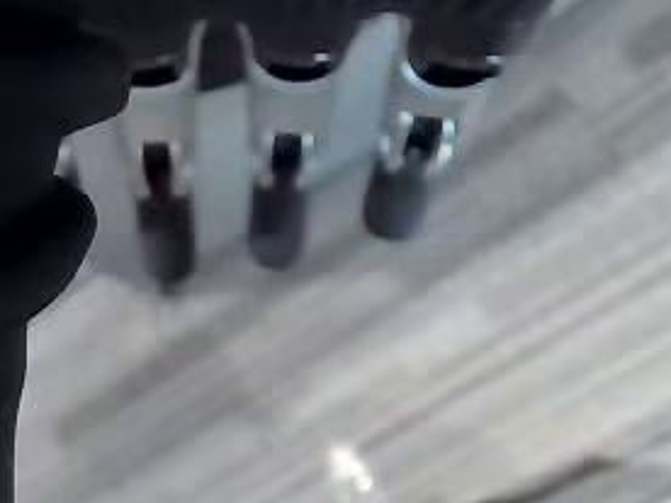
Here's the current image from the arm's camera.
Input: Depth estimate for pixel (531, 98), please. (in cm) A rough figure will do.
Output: 55 centimetres or so.
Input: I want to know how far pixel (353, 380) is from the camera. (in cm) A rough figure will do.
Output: Depth: 53 centimetres.
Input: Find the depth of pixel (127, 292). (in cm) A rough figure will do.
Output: 57 centimetres.
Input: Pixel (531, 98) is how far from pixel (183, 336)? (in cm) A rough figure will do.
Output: Somewhere around 30 centimetres.
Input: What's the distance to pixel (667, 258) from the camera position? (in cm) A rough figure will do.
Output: Roughly 52 centimetres from the viewpoint.
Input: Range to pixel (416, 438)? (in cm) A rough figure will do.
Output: It's about 52 centimetres away.
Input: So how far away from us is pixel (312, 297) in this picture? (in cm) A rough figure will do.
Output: Estimated at 55 centimetres.
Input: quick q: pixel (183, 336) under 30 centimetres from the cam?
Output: Nope.
